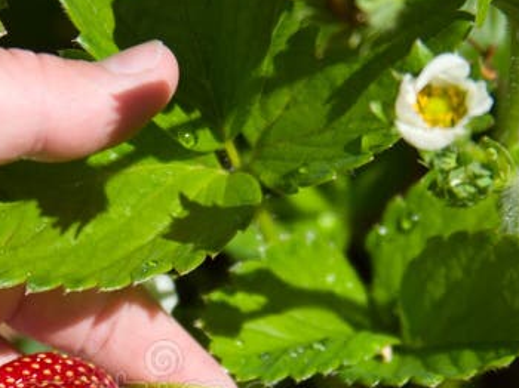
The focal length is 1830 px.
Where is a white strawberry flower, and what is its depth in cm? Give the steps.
Location: (439, 102)
Opposite edges: (405, 139), (469, 64)
Span in pixels = sqrt((469 - 405)^2 + (139 - 64)^2) = 99 px
True span: about 1.7 cm
Distance = focal length * true span / span in pixels = 1830 * 1.7 / 99 = 31.4 cm
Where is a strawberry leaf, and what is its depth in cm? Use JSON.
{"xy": [94, 216], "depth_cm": 33.2}
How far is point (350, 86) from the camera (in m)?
0.321
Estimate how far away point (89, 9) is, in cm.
32.7
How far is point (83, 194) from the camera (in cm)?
33.3
